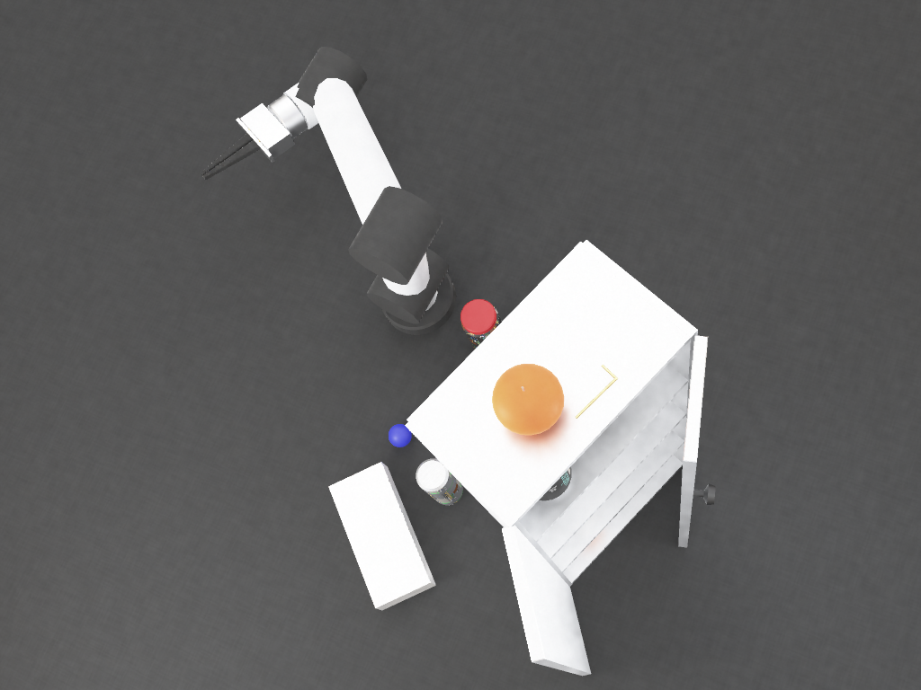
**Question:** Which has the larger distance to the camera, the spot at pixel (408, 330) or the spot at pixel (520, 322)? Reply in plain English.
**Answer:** The spot at pixel (408, 330) is the more distant one.

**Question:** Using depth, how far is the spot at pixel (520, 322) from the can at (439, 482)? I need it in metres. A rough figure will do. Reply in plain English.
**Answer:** Somewhere around 0.6m.

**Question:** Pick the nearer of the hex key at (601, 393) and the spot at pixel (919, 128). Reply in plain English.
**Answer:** The hex key at (601, 393) is in front.

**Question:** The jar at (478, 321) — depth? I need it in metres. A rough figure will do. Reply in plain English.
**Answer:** Estimated at 1.7m.

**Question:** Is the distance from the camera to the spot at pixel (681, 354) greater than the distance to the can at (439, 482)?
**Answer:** No.

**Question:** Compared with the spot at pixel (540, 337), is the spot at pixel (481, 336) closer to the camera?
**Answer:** No.

